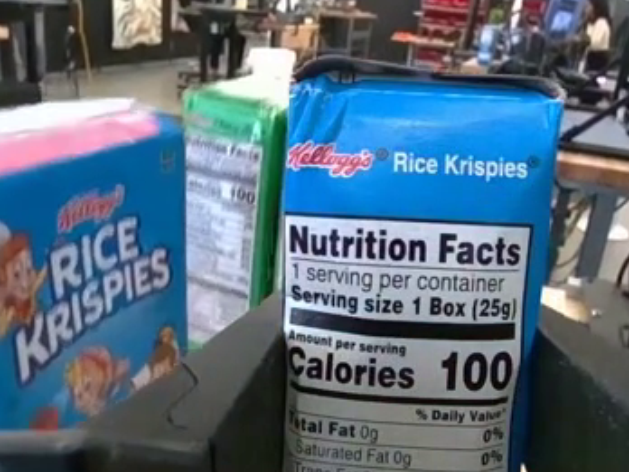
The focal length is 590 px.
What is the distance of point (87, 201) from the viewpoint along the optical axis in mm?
142

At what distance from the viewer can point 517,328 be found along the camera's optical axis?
0.082m

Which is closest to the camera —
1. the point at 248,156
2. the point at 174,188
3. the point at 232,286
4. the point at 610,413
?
the point at 610,413

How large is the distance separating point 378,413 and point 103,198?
0.093 meters

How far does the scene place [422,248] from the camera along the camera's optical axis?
8.1 centimetres

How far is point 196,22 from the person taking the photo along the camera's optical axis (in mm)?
5850

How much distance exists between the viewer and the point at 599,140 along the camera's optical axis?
64.98 inches

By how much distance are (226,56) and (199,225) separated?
603.2cm

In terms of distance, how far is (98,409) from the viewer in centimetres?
15.9

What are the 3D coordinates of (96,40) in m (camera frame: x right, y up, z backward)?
(-1.898, 1.711, -5.172)

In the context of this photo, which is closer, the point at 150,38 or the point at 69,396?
the point at 69,396

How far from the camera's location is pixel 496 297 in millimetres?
81

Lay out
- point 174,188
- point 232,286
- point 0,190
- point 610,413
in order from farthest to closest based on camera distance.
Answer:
point 232,286 > point 174,188 > point 0,190 > point 610,413

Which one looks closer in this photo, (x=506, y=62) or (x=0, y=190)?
(x=0, y=190)

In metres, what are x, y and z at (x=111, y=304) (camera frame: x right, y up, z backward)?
(-0.053, -0.018, -0.157)

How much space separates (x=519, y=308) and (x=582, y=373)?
1.3 cm

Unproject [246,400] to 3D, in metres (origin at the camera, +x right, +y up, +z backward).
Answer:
(-0.008, -0.019, -0.070)

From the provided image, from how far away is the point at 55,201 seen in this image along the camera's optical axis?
0.433 ft

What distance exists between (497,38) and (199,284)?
182.9cm

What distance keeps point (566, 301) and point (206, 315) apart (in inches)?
21.50

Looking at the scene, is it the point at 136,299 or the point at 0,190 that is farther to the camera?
the point at 136,299

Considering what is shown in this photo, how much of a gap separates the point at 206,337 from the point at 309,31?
5.884m

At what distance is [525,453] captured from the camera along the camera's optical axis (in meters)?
0.089
